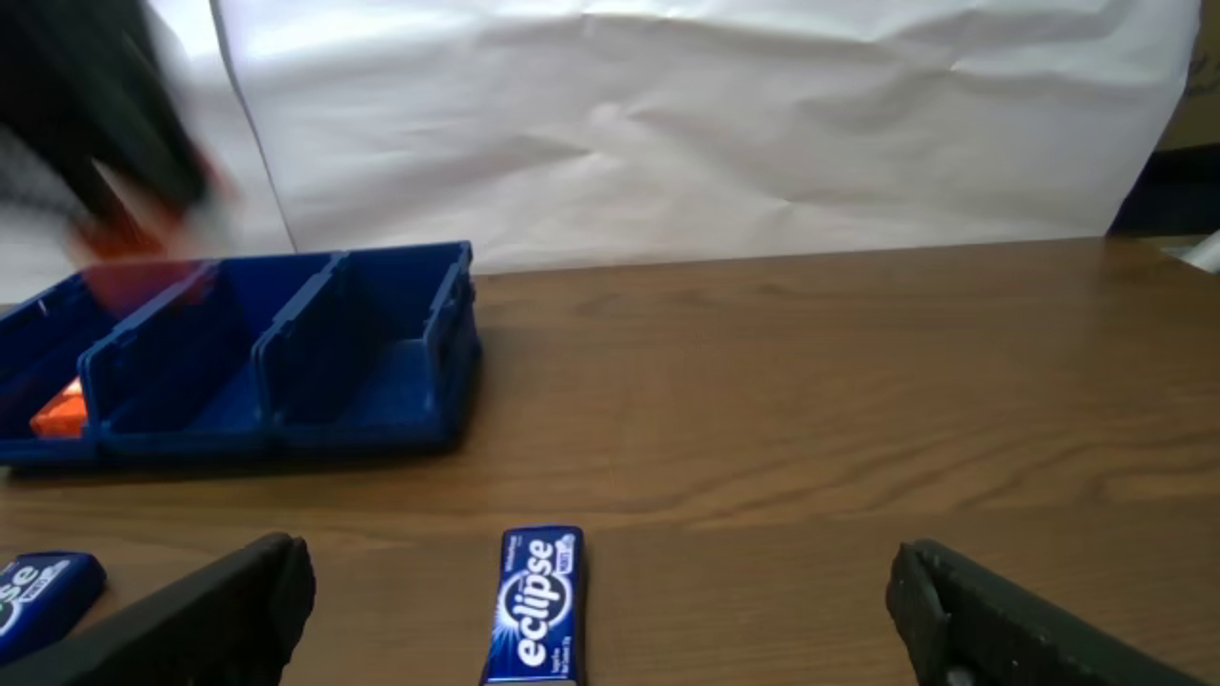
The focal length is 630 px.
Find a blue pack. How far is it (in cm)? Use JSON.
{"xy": [536, 654], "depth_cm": 24.1}
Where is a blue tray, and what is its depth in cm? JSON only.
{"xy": [298, 353], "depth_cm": 37.5}
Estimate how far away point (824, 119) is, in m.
0.54
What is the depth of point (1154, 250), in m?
0.59
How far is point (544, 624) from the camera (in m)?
0.25
